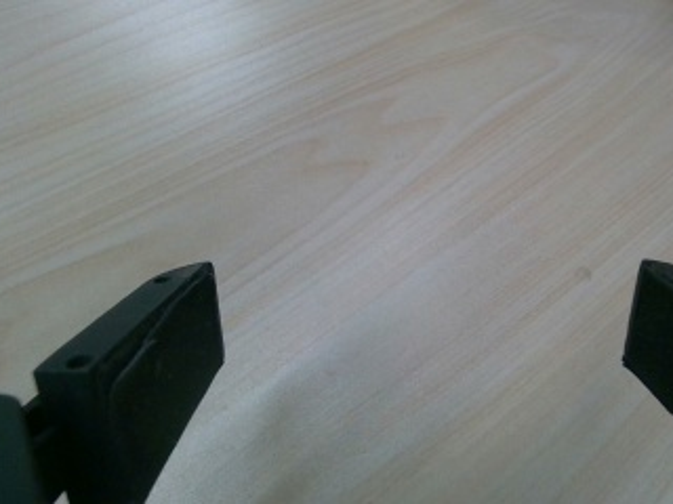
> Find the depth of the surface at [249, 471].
5.2 inches.
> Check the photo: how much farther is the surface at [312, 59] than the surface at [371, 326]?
2.2 inches.
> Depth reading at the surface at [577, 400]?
5.4 inches.
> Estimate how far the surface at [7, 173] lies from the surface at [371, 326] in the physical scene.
5.7 inches.
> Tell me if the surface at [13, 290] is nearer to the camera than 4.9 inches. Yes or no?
No.
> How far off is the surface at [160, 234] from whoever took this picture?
6.6 inches.
